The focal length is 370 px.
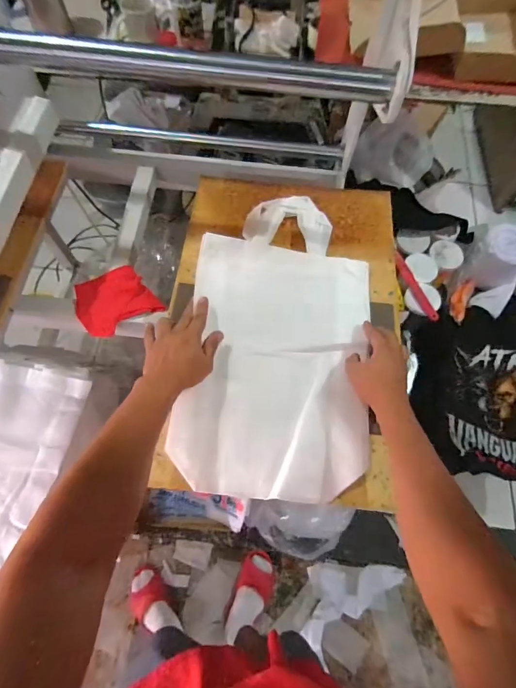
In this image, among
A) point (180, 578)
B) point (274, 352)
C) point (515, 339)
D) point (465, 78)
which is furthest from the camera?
point (180, 578)

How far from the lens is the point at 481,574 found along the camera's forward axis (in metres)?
0.34

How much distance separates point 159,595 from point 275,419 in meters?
1.04

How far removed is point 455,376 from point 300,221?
714mm

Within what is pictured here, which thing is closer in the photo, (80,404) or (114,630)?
(80,404)

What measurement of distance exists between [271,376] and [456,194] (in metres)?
1.72

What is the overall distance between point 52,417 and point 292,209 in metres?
0.66

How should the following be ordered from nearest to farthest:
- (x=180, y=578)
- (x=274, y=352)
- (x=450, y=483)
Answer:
(x=450, y=483), (x=274, y=352), (x=180, y=578)

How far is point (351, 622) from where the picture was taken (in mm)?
1235

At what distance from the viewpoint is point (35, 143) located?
0.62 m

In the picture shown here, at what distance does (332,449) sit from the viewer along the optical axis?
547 millimetres

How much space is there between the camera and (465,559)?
0.35 meters

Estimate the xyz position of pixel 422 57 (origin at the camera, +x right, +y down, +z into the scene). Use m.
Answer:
(0.427, -0.746, 0.960)

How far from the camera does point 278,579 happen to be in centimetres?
125.6

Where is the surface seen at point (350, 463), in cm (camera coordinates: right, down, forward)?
(13.6, 17.5, 54.1)

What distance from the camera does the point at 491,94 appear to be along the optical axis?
953 mm

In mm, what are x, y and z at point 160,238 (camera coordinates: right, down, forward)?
(-294, -316, 1108)

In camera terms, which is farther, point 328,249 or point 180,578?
point 180,578

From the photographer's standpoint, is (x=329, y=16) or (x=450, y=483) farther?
(x=329, y=16)

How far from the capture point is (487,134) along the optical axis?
5.865 feet

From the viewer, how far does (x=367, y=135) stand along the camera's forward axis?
1.50m

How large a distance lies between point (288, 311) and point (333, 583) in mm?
1093

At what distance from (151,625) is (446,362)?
1.25 meters
